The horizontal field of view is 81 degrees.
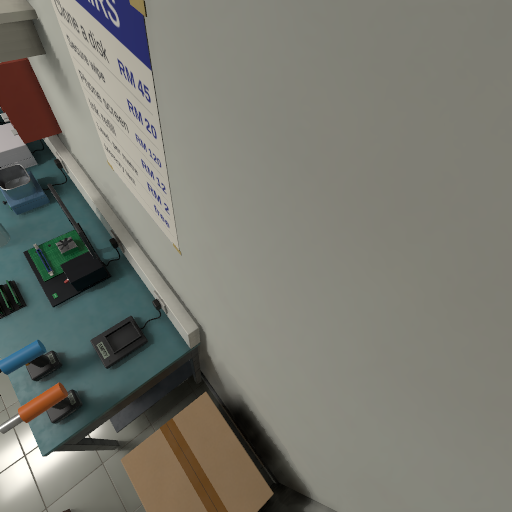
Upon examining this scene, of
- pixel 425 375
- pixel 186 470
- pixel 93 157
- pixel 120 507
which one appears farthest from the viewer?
pixel 120 507

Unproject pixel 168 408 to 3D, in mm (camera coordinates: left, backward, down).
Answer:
(553, -1895, 964)

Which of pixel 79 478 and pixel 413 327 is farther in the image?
pixel 79 478

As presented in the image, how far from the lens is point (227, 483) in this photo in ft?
3.271

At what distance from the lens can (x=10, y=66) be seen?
1152 millimetres

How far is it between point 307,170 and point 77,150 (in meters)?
1.443

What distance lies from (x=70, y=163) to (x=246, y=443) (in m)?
1.868

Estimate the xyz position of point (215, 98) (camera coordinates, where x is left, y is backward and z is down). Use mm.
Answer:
(47, -348, -183)

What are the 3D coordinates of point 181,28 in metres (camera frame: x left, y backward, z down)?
(0.083, -0.332, -0.252)

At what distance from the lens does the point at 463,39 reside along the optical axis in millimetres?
155

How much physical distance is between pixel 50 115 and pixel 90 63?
38.15 inches

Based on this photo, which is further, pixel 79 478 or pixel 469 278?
pixel 79 478

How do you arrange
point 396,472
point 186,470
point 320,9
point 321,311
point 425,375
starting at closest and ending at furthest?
1. point 320,9
2. point 425,375
3. point 321,311
4. point 396,472
5. point 186,470

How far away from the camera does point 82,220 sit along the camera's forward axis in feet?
5.071

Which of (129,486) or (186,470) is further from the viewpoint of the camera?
(129,486)

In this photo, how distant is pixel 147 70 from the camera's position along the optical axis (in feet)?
1.448

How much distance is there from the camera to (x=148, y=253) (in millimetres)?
1261

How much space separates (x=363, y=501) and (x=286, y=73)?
2.759 feet

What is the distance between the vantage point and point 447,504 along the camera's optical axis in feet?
1.297

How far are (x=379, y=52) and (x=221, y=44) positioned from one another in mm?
174

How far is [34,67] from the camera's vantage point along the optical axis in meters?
1.169

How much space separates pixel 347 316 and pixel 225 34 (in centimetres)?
32.4

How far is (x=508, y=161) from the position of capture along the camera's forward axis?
0.543 ft
